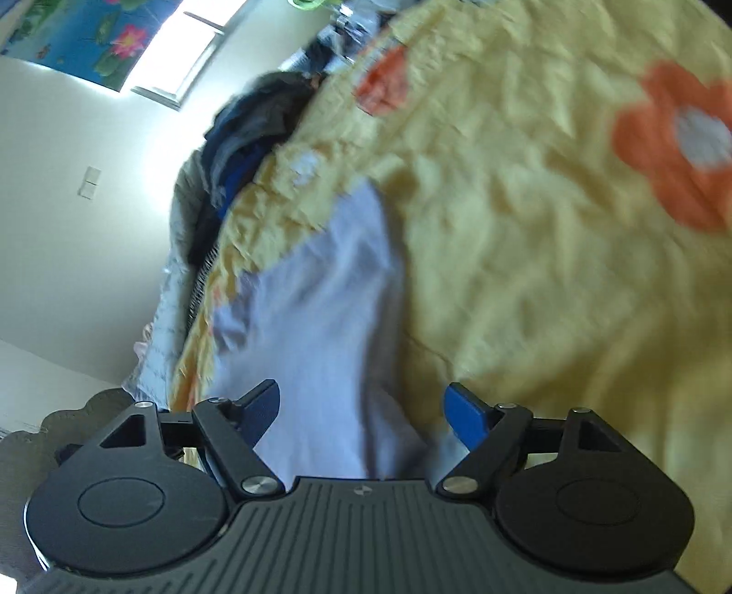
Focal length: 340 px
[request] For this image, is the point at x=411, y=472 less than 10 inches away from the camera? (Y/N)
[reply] Y
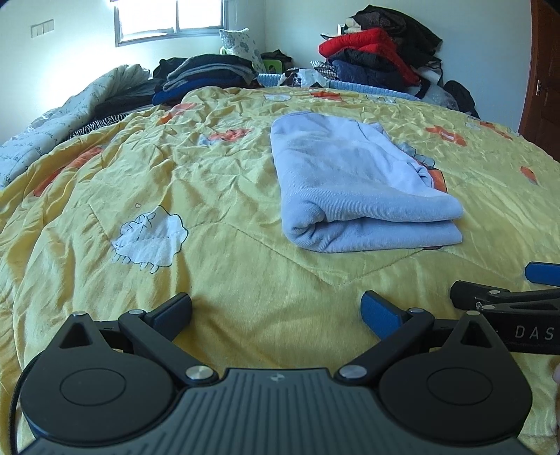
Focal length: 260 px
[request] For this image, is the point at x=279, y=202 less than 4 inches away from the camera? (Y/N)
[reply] N
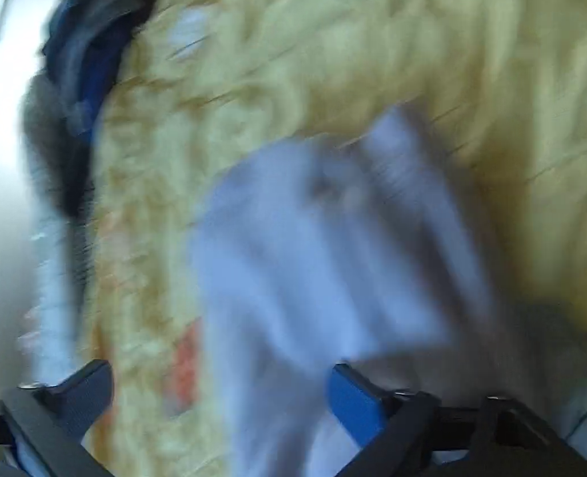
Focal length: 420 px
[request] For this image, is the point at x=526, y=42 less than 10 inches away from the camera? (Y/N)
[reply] Y
